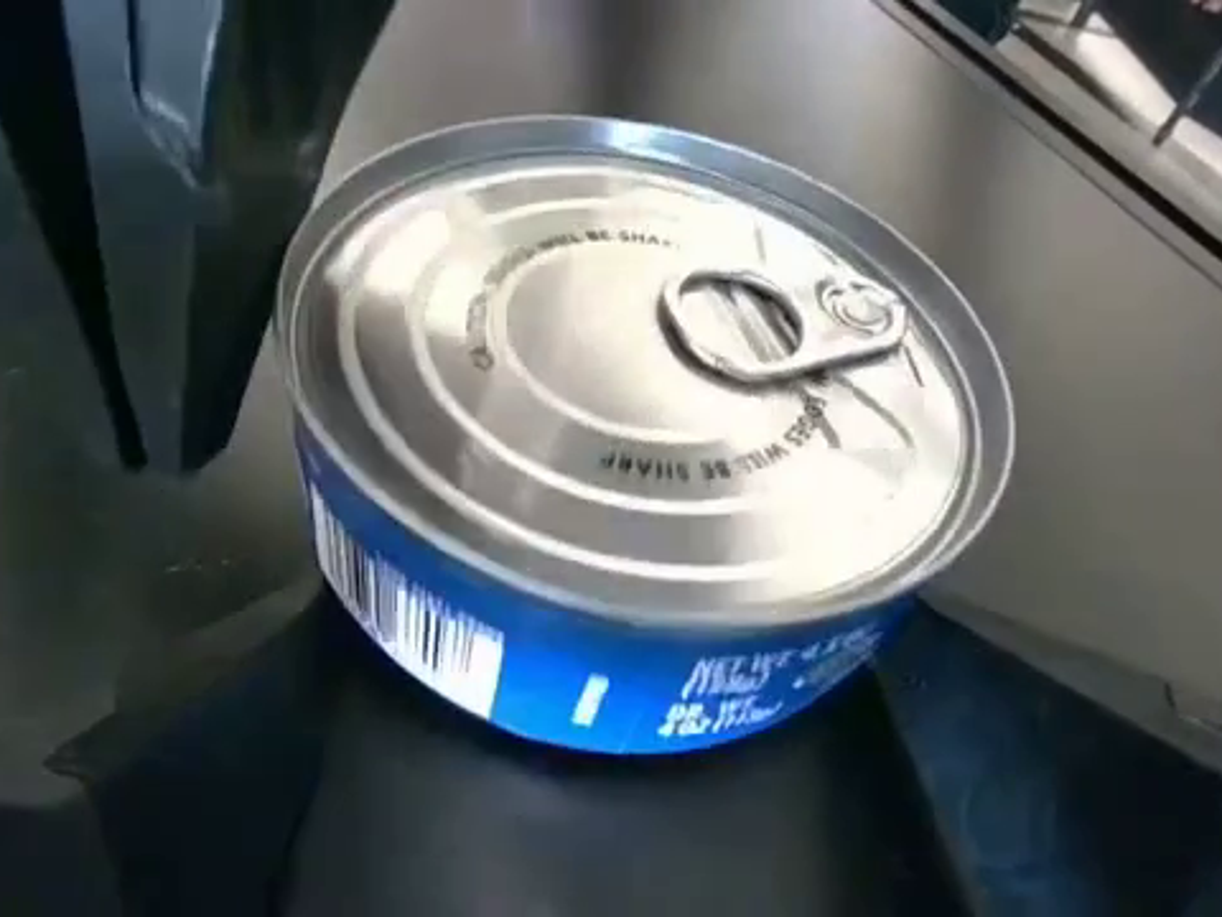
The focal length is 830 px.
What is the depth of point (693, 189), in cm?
11.0
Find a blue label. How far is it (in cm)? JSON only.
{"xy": [586, 683], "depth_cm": 8.3}
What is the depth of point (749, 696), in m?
0.085
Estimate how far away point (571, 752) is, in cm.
10.2
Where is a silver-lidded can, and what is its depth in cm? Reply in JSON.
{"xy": [647, 385], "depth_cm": 8.9}
